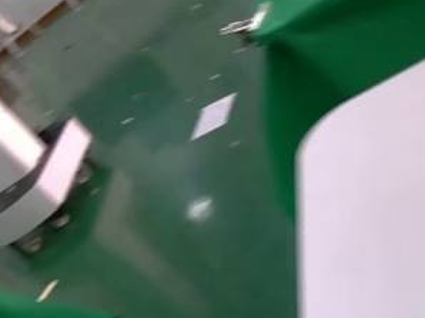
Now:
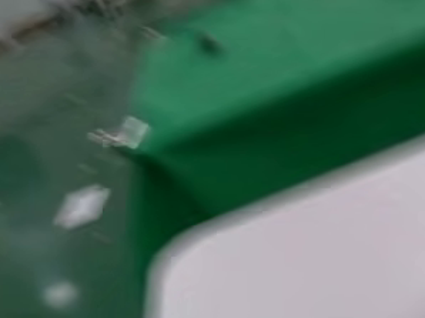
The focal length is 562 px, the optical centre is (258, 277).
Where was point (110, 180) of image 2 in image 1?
[236, 83]
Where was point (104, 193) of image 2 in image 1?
[231, 97]
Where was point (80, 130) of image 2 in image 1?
[204, 39]
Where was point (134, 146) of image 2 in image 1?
[257, 27]
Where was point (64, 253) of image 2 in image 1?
[200, 163]
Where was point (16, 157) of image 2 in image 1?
[145, 74]
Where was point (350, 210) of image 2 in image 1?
out of view
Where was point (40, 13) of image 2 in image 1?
out of view
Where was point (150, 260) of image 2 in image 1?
[287, 152]
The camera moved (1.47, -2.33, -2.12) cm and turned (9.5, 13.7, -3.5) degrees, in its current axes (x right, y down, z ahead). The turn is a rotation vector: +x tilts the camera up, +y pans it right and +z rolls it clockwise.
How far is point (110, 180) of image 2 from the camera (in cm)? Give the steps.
Same point in image 1: (236, 83)
Lens distortion: small
Without the rotation = (236, 83) rotated by (-9.5, -13.7, 3.5) degrees = (110, 173)
Shift in y = 173 - 180 = -7 px, too small to triangulate
Estimated depth ≈ 288.7 cm
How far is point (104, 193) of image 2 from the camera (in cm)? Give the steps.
Same point in image 1: (231, 97)
Lens distortion: small
Without the rotation = (231, 97) rotated by (-9.5, -13.7, 3.5) degrees = (104, 186)
Shift in y = 186 - 193 = -7 px, too small to triangulate
Estimated depth ≈ 278.7 cm
